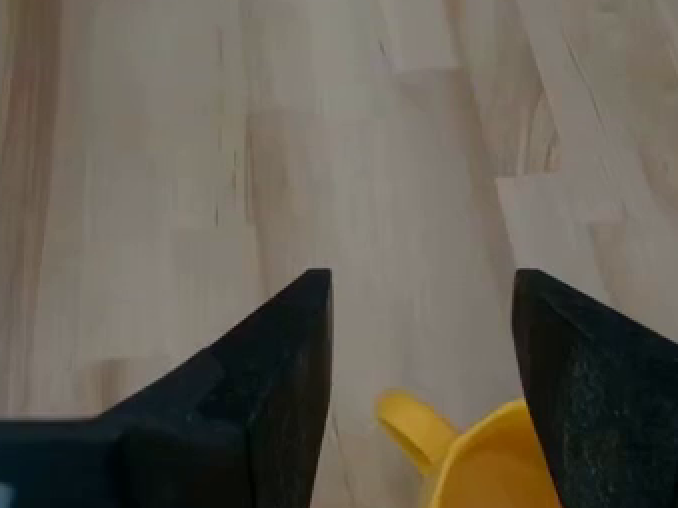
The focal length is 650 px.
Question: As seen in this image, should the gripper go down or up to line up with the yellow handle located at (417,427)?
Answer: Down

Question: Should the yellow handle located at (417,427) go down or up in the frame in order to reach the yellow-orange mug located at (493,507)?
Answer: Down

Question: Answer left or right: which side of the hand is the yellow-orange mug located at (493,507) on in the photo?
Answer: Right

